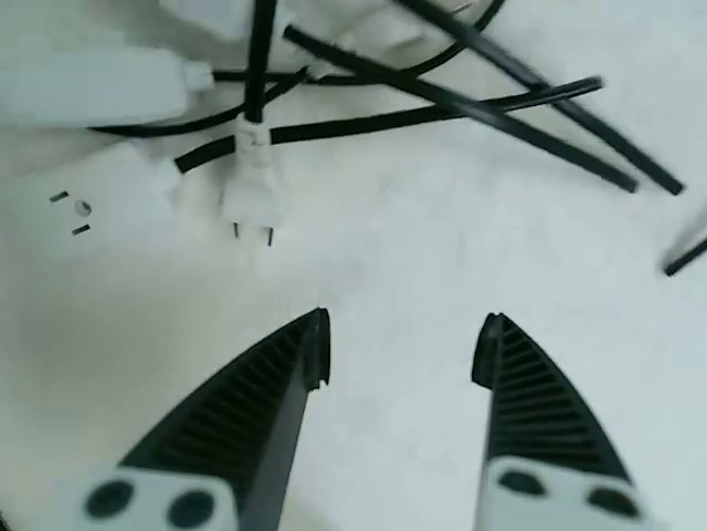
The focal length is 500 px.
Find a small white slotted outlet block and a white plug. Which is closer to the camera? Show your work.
Small white slotted outlet block: at (74, 209), depth ≈ 16.0 cm
White plug: at (126, 85), depth ≈ 13.9 cm
Comparison: 13.9 < 16.0
Closer: white plug
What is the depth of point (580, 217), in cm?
18.0
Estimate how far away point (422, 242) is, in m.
0.18
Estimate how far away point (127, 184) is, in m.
0.16
